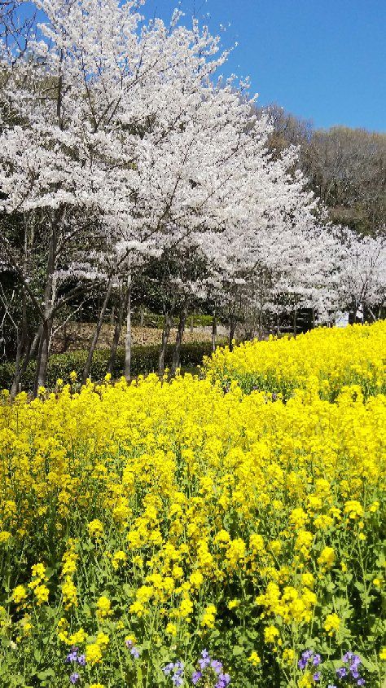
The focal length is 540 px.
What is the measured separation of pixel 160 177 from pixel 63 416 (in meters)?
5.57

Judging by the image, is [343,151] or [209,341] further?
[343,151]

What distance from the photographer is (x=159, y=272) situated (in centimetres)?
1600

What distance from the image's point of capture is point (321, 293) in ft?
86.6

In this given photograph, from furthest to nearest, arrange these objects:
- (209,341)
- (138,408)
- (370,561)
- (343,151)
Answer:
(343,151)
(209,341)
(138,408)
(370,561)

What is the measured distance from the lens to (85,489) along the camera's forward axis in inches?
195

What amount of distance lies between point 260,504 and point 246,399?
304 centimetres

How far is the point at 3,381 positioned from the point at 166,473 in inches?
552

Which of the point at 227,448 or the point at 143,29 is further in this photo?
the point at 143,29

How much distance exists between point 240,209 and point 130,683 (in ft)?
32.4

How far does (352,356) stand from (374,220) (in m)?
44.3

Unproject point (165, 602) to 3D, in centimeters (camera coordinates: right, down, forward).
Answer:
(-17, 158, 335)

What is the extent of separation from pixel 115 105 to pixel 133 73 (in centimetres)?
67

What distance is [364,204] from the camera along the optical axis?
5284 centimetres

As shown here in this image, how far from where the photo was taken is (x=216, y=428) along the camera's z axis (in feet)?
18.4

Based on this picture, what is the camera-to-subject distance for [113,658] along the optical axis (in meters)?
3.21

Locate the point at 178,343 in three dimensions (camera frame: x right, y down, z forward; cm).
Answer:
(-41, -1, 1557)

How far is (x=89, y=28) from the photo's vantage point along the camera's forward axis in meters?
9.52

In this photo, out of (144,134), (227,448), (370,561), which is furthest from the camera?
(144,134)

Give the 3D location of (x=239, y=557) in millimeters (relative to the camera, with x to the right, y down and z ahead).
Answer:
(294, 1365, 3480)

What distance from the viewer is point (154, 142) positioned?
11.3 metres

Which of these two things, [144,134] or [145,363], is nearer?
[144,134]

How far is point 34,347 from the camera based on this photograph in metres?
14.5
